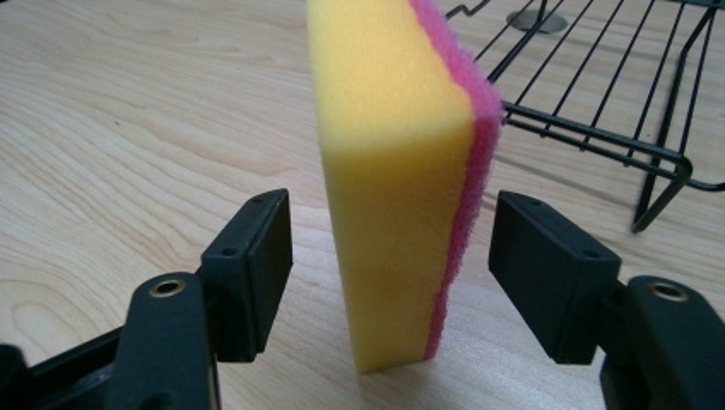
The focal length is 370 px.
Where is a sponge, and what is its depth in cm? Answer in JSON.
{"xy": [409, 103], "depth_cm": 6.0}
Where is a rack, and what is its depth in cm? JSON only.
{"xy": [635, 57], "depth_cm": 27.0}
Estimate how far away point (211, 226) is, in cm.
18.8
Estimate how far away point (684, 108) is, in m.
0.227
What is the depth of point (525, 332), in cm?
14.3
